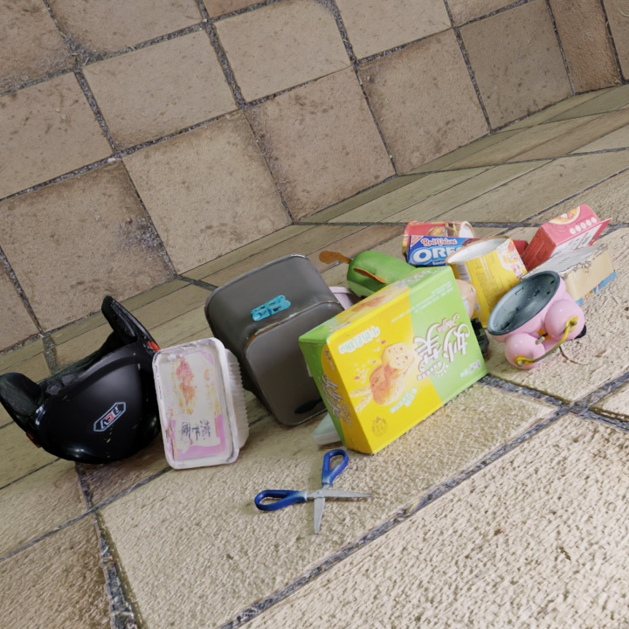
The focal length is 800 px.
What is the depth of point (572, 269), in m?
1.148
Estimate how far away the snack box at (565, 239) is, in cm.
129.9
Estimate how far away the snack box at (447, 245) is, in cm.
139.0
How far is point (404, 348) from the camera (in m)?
0.964
